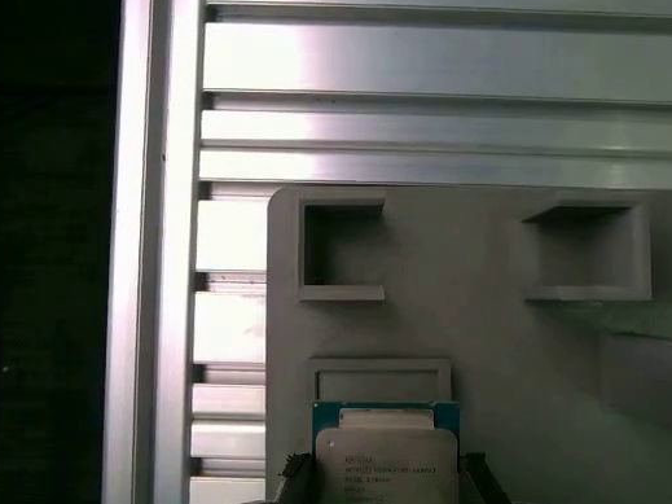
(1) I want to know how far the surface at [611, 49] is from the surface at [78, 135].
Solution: 1090 millimeters.
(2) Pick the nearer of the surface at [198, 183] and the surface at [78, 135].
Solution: The surface at [198, 183].
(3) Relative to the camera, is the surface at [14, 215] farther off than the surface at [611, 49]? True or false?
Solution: True.
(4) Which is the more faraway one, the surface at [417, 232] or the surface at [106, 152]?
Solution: The surface at [106, 152].
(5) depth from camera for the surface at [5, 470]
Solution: 1043 millimeters.
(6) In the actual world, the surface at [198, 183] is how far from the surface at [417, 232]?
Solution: 98 millimeters.
